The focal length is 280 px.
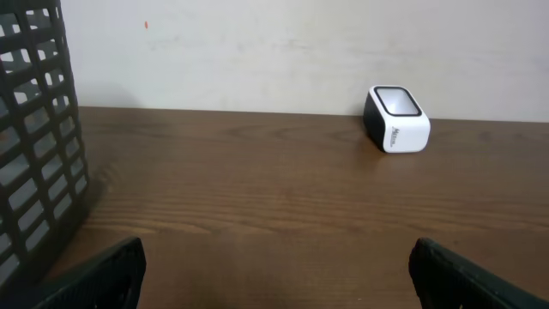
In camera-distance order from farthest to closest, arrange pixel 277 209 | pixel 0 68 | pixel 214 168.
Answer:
pixel 214 168 → pixel 277 209 → pixel 0 68

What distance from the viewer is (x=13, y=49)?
18.7 centimetres

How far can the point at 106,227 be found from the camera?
31.1cm

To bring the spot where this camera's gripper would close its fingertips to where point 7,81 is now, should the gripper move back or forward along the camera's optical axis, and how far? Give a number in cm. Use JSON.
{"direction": "forward", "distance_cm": 8.8}

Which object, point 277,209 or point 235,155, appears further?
point 235,155

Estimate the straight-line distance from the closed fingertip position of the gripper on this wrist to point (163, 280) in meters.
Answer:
0.215

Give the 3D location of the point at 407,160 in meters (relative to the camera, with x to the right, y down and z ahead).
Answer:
(0.229, 0.009, 0.483)

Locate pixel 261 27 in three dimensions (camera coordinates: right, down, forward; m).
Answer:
(-0.028, -0.236, 0.512)

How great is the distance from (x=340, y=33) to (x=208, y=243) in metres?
0.443

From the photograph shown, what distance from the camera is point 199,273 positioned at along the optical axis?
0.888 feet

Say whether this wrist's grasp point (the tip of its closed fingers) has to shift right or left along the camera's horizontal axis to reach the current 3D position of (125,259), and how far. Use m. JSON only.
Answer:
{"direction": "left", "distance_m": 0.046}

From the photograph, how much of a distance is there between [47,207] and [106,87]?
0.393 m

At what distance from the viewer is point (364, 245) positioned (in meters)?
0.317

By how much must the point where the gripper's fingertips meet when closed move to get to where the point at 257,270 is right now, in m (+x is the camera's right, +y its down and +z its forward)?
(-0.018, 0.082, 0.183)

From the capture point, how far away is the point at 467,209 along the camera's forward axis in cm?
38.2

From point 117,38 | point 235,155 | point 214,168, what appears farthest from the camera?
point 117,38

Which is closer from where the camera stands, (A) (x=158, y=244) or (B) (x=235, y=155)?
(A) (x=158, y=244)

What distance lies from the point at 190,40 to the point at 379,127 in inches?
14.93

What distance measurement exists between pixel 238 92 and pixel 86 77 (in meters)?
0.298

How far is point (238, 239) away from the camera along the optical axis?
309mm

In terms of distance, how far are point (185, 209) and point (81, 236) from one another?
110 mm

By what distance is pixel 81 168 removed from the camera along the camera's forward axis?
0.281m

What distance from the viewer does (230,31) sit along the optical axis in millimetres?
513

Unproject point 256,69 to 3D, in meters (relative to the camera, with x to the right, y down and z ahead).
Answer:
(-0.039, -0.170, 0.552)

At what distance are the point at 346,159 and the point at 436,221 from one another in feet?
0.537

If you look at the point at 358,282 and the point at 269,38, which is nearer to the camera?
the point at 358,282

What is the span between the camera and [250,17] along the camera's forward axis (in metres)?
0.503
